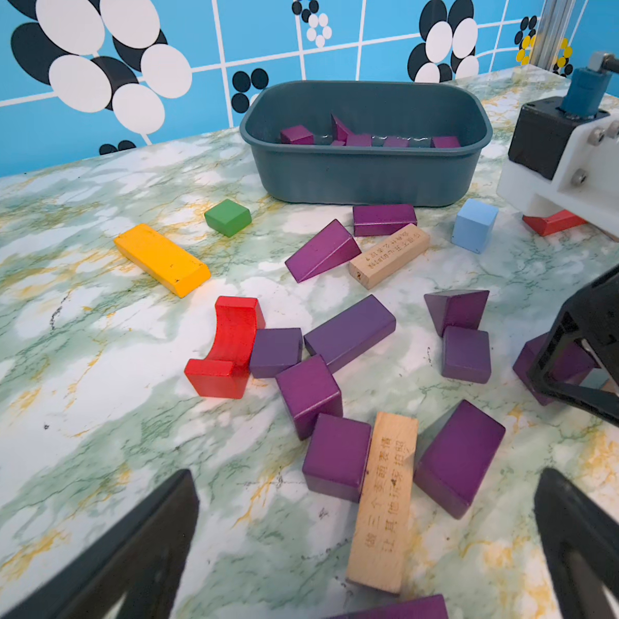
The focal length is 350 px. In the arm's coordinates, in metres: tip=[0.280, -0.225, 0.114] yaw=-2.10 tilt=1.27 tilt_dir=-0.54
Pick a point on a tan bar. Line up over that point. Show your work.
Tan bar: at (384, 499)
Going straight down, the gripper lands at: (356, 559)
Gap right in the image ≈ 0.014 m
Gap up in the image ≈ 0.023 m
Image right, in the arm's axes = (cos(yaw), sin(yaw)) = (cos(-2.10), sin(-2.10)) = (-0.505, -0.863)
Image up, in the arm's axes = (-sin(yaw), cos(yaw)) = (0.863, -0.505)
Move = gap right × image right + gap up × image up = 0.014 × (-0.505, -0.863) + 0.023 × (0.863, -0.505) = (0.013, -0.024) m
Target = tip + move = (0.280, -0.225) + (0.013, -0.024) = (0.293, -0.249) m
Distance to move = √(0.013² + (-0.024)²) = 0.027 m
Already lined up (within 0.02 m)? 0.027 ≥ 0.02, so no
